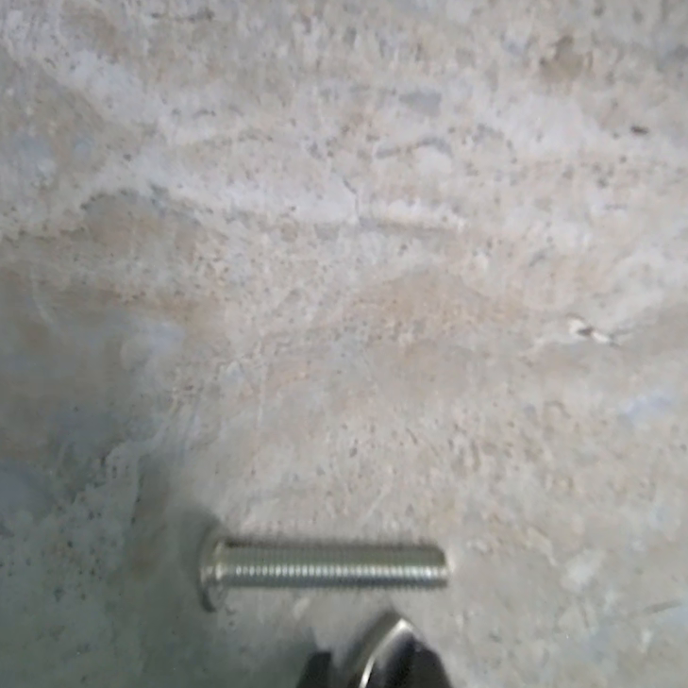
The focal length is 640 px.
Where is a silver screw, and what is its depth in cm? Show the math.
Location: (236, 563)
Edge pixels: (199, 570), (436, 546)
Size in pixels = sqrt((436 - 199)**2 + (570 - 546)**2) = 238 px
Real size ~ 3.7 cm
Distance from the camera = focal length * real size / size in pixels = 640 * 3.7 / 238 = 9.9 cm
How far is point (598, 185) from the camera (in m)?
0.09
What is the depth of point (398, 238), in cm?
9.5
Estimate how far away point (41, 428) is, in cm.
10.9
